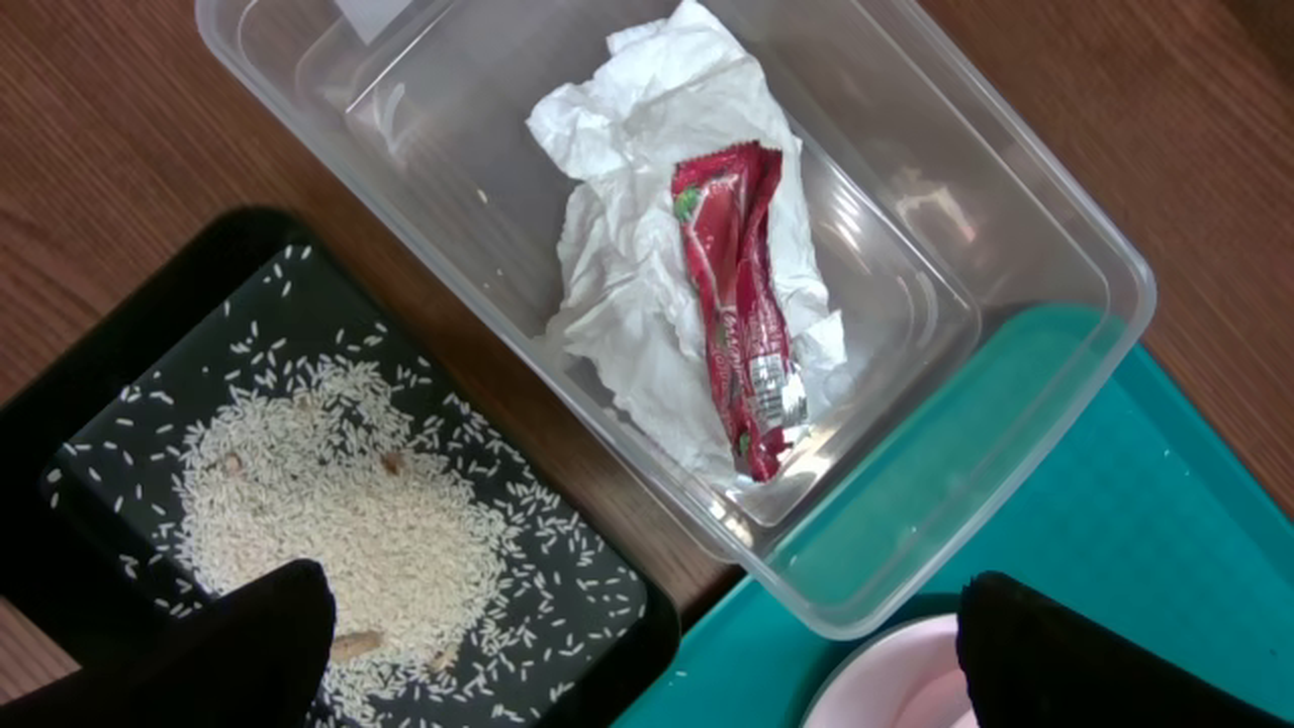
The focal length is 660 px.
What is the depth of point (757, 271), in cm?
27.6
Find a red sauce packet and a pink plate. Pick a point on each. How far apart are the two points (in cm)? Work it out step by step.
Red sauce packet: pixel (724, 183), depth ≈ 27.3 cm
Pink plate: pixel (896, 688), depth ≈ 33.3 cm
Difference in the image plane ≈ 25.9 cm
Depth difference = 33.3 − 27.3 = 6.0 cm
Total distance = √(difference in the image plane² + depth difference²) = √(25.9² + 6.0²) = 26.6 cm
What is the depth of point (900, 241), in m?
0.336
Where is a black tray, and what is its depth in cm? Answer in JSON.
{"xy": [158, 385], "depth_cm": 29.9}
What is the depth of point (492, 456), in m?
0.316
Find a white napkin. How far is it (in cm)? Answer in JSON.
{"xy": [676, 102], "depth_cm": 28.9}
